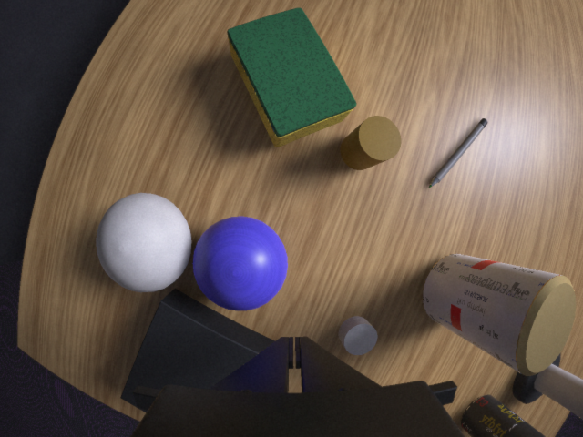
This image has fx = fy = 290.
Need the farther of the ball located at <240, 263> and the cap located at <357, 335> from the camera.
cap
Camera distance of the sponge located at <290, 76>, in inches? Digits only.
7.0
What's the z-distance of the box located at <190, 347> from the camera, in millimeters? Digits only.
177
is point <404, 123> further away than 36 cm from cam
No
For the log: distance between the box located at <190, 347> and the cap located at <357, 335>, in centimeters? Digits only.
12.5
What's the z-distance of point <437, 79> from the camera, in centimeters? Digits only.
23.0
